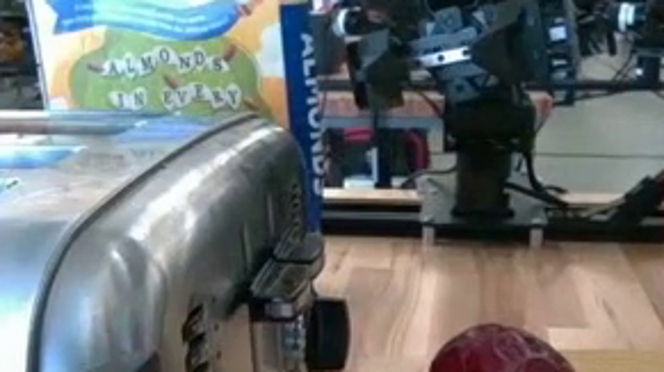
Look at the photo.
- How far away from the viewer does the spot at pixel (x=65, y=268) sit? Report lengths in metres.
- 0.201 m
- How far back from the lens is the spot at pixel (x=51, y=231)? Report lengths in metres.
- 0.209 m
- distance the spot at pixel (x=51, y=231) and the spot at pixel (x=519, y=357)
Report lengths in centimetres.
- 22.9 cm
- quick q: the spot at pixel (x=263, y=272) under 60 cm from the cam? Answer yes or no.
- yes
